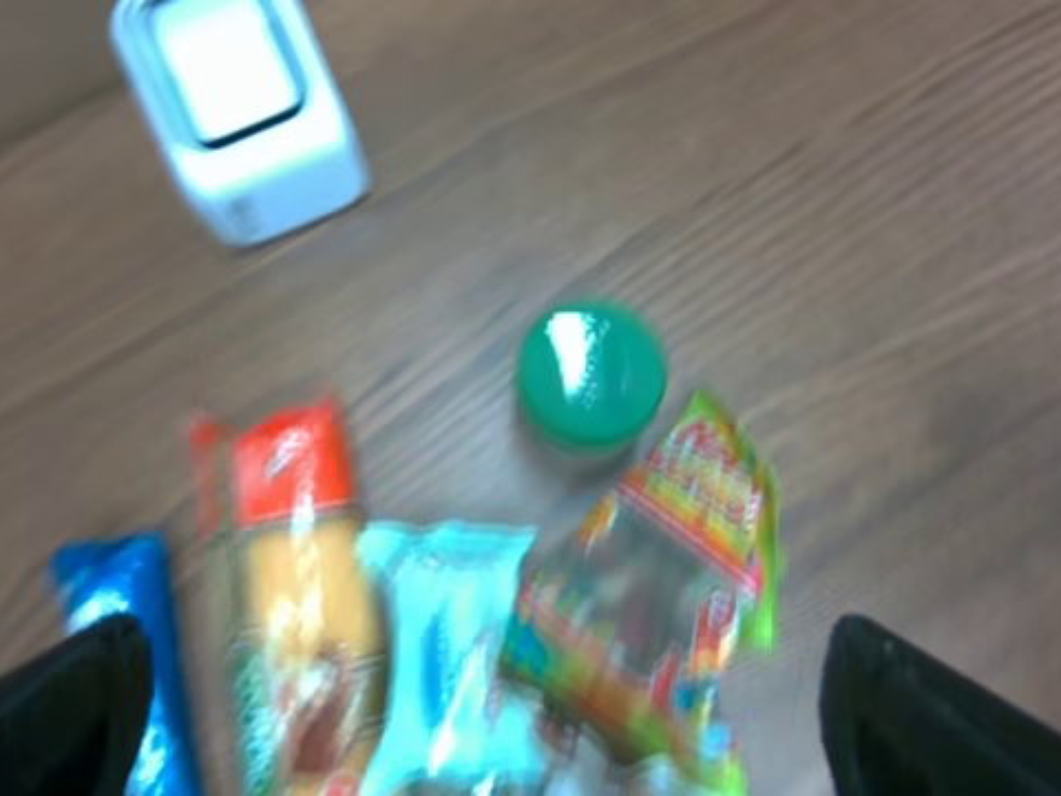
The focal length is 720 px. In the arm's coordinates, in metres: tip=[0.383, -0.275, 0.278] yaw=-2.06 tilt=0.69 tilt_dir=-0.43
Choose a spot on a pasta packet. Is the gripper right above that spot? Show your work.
Pasta packet: pixel (642, 598)
Going straight down, the gripper lands at: (499, 595)
Offset right in the picture ≈ 0.064 m
Offset up in the picture ≈ 0.000 m
Picture right, in the arm's axes = (cos(yaw), sin(yaw)) = (cos(-2.06), sin(-2.06)) = (-0.470, -0.883)
Picture up, in the arm's axes = (-sin(yaw), cos(yaw)) = (0.883, -0.470)
Move = offset right * picture right + offset up * picture up = 0.064 * (-0.470, -0.883) + 0.000 * (0.883, -0.470) = (-0.030, -0.057) m
New position = tip + move = (0.383, -0.275) + (-0.030, -0.057) = (0.353, -0.332) m
Length of the move = sqrt((-0.030)^2 + (-0.057)^2) = 0.064 m
Lined up (within 0.02 m)? 0.064 >= 0.02, so no
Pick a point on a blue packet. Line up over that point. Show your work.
Blue packet: pixel (111, 573)
Going straight down, the gripper lands at: (499, 595)
Offset right in the picture ≈ -0.192 m
Offset up in the picture ≈ 0.008 m
Picture right, in the arm's axes = (cos(yaw), sin(yaw)) = (cos(-2.06), sin(-2.06)) = (-0.470, -0.883)
Picture up, in the arm's axes = (-sin(yaw), cos(yaw)) = (0.883, -0.470)
Move = offset right * picture right + offset up * picture up = -0.192 * (-0.470, -0.883) + 0.008 * (0.883, -0.470) = (0.097, 0.166) m
New position = tip + move = (0.383, -0.275) + (0.097, 0.166) = (0.480, -0.109) m
Length of the move = sqrt(0.097^2 + 0.166^2) = 0.192 m
Lined up to begin with (within 0.02 m)? 0.192 >= 0.02, so no
